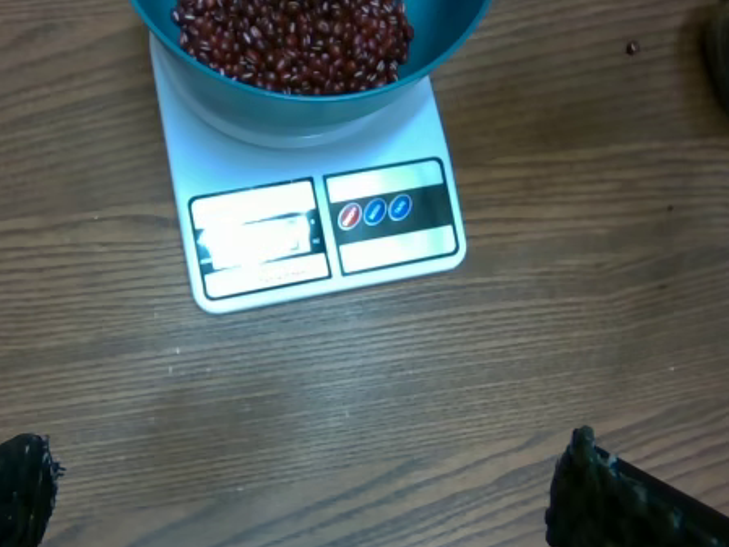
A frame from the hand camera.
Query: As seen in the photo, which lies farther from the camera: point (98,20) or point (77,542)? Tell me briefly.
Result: Ranking point (98,20) and point (77,542) by depth, the farther comes out as point (98,20).
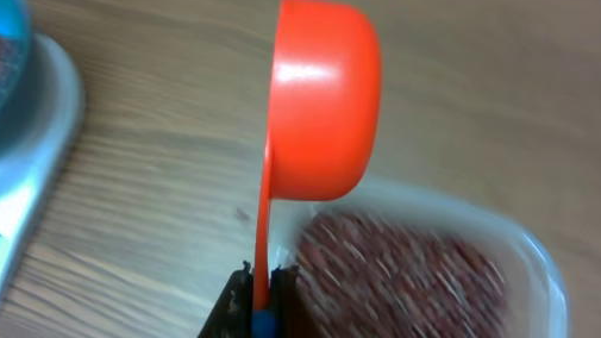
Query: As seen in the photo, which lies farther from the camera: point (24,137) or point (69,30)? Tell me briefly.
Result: Ranking point (24,137) and point (69,30) by depth, the farther comes out as point (69,30).
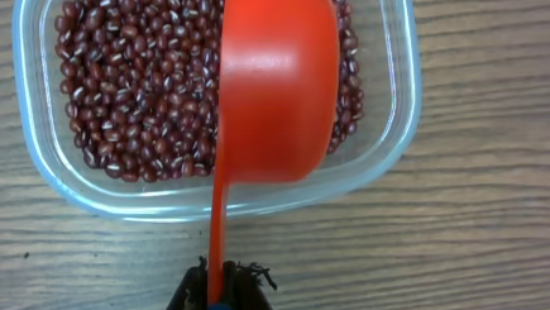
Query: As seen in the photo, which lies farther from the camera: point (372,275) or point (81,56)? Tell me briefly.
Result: Ranking point (372,275) and point (81,56) by depth, the farther comes out as point (372,275).
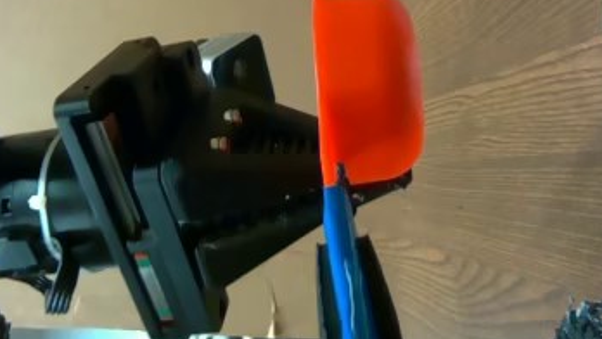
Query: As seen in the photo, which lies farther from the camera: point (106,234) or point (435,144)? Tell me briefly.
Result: Ranking point (106,234) and point (435,144) by depth, the farther comes out as point (435,144).
